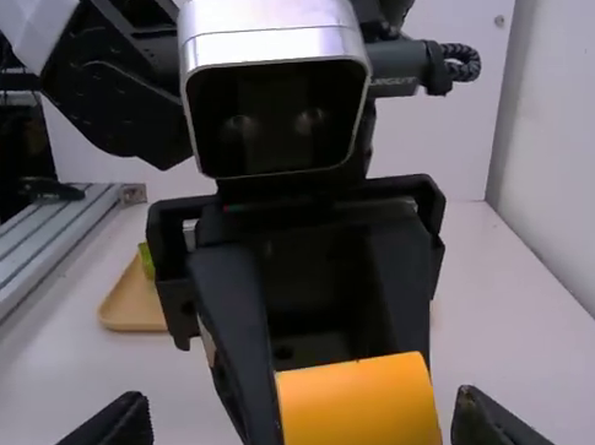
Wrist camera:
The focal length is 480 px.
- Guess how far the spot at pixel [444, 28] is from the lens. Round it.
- ~31 inches
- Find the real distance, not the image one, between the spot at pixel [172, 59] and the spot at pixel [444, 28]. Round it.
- ~27 inches
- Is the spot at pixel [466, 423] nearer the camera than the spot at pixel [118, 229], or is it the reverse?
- the spot at pixel [466, 423]
